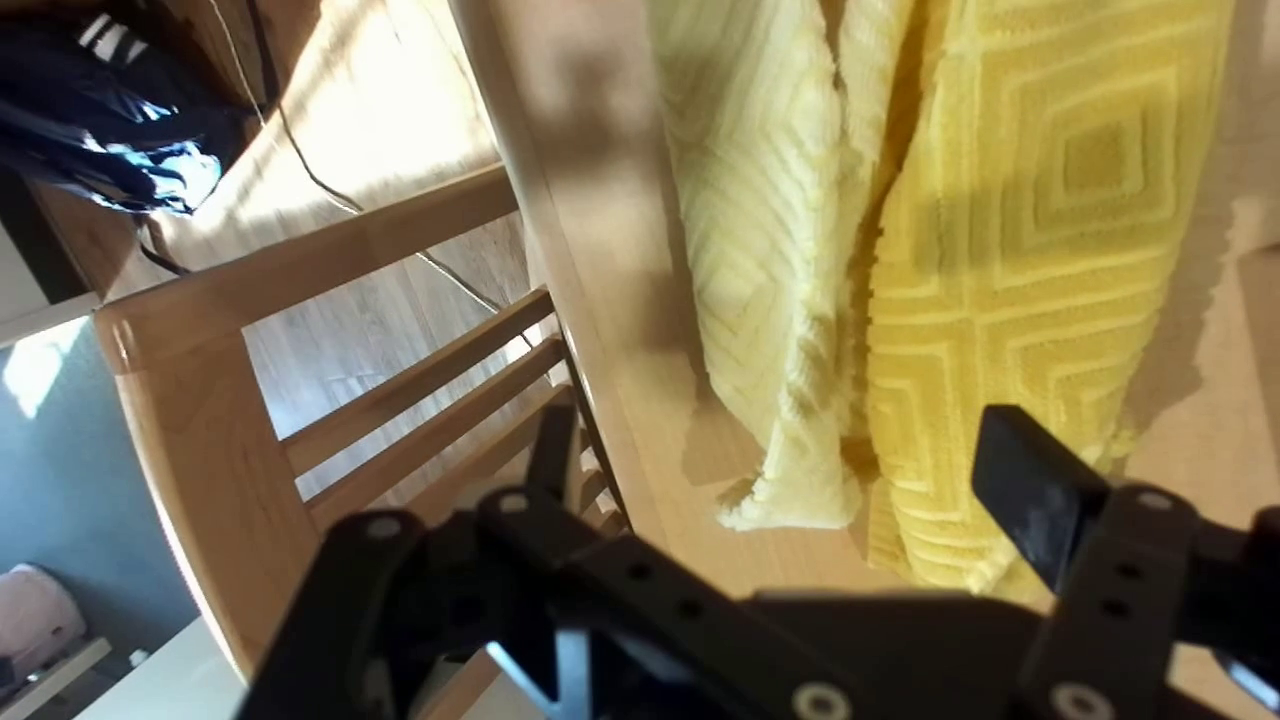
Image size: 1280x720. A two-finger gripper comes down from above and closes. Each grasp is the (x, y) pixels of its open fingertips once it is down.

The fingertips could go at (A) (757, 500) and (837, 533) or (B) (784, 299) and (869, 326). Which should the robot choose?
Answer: B

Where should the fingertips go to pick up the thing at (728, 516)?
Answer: [[783, 322], [877, 352]]

